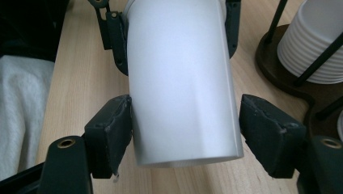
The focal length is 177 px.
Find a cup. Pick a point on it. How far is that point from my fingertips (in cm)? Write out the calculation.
Where the fingertips would meet: pixel (184, 107), depth ≈ 11.2 cm
Cup: pixel (178, 60), depth ≈ 7.8 cm
Ahead = object depth − fingertip depth = 7.8 − 11.2 = -3.4 cm
Right of the fingertips ≈ -0.6 cm
Down from the fingertips ≈ -2.2 cm
Straight-line distance = √(ahead² + right² + down²) = √((-3.4)² + (-0.6)² + (-2.2)²) = 4.1 cm
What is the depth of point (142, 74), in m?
0.082
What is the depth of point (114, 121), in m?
0.069
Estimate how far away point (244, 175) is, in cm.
15.3
